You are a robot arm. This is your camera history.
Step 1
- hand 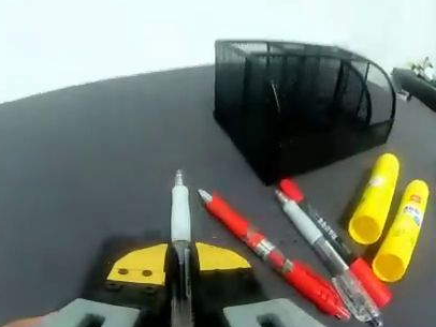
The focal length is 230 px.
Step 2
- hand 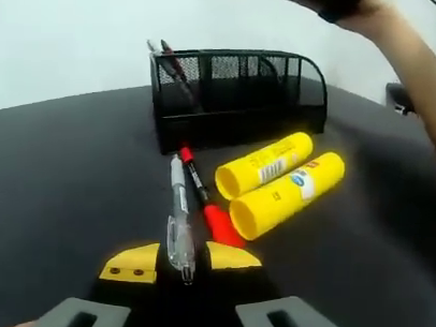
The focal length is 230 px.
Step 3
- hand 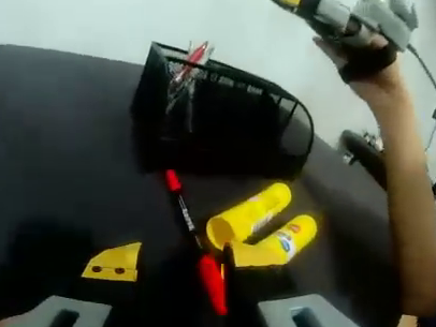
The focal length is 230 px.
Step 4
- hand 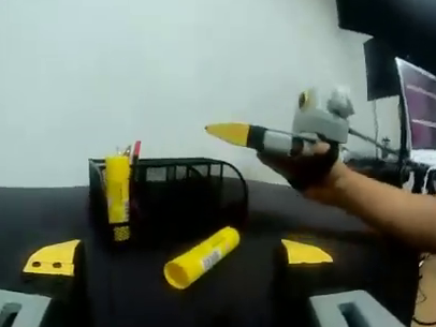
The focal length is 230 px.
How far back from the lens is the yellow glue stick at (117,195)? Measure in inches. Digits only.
10.0
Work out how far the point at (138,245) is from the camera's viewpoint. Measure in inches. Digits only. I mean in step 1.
5.6
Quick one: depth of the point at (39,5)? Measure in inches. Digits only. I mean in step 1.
10.4
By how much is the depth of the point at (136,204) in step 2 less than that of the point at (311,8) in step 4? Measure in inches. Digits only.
47.8
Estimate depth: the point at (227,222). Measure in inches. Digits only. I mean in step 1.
6.1
